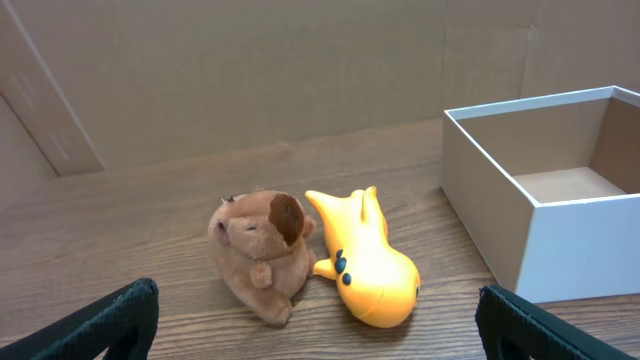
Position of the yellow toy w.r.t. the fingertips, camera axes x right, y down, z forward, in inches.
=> (1.5, 1.2, 5.6)
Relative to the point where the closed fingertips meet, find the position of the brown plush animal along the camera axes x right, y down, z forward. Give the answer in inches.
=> (-1.8, 0.0, 5.9)
